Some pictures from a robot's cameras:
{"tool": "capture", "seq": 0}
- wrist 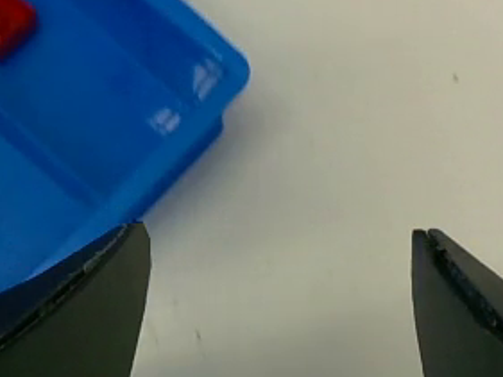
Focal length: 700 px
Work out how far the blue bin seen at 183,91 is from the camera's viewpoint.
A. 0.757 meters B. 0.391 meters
B.
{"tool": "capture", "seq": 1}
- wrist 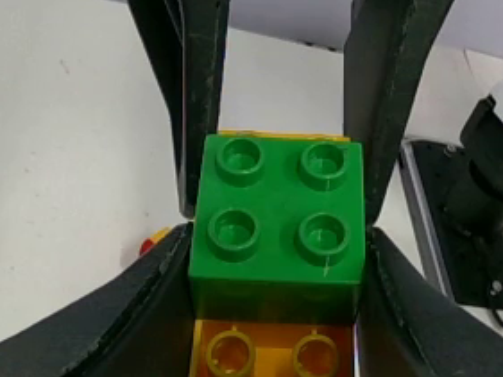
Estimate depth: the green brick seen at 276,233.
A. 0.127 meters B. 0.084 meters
A.
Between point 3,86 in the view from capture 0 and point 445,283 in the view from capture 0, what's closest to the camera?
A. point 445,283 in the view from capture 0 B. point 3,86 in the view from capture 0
A.
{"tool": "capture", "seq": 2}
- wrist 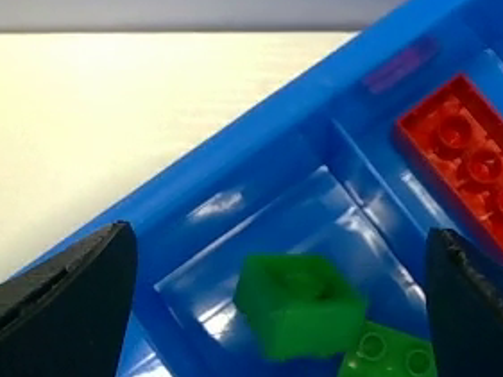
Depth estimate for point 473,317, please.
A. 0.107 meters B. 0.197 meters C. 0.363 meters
A.
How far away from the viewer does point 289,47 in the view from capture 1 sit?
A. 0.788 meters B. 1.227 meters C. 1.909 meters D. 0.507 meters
A.
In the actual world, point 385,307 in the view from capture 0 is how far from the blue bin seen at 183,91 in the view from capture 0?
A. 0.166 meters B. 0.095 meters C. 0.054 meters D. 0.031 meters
A.
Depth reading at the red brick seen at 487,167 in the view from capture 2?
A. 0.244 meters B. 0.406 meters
A.
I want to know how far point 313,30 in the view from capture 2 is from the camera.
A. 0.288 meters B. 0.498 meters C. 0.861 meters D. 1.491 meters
A.
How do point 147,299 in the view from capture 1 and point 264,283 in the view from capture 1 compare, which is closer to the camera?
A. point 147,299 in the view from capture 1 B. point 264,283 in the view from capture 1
A.
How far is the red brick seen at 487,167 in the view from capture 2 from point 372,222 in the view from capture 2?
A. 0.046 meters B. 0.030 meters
A.
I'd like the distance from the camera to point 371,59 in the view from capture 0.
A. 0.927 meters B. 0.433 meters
B.
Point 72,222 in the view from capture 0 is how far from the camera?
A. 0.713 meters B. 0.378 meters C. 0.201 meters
B.
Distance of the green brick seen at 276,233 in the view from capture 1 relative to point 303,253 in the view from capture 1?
0.007 meters
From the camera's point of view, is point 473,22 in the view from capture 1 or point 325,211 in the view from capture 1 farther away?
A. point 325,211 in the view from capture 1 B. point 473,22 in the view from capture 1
B.
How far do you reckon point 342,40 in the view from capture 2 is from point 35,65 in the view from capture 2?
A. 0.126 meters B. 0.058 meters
A.
